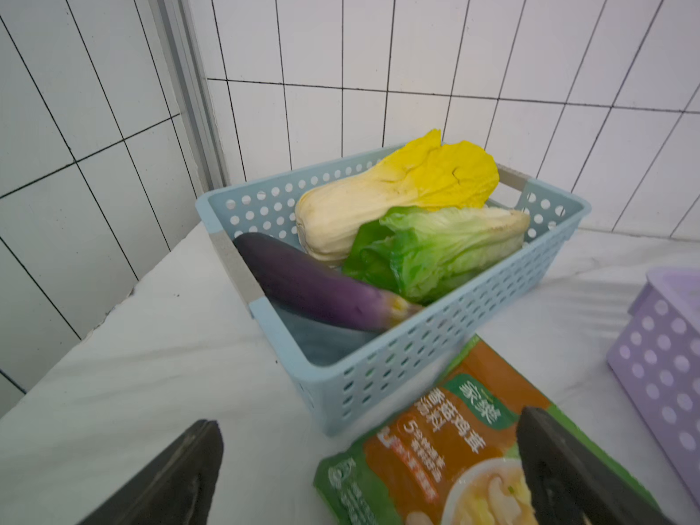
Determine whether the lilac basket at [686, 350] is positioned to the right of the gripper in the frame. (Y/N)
Y
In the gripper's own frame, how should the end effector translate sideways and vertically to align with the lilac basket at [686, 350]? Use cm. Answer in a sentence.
Aligning the claw with the lilac basket at [686, 350] in the gripper's own frame takes 19.8 cm right and 3.6 cm down.
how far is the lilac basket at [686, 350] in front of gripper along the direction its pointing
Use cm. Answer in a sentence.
The gripper's remaining advance to be level with the lilac basket at [686, 350] is 7.2 cm.
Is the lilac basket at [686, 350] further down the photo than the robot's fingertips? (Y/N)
N.
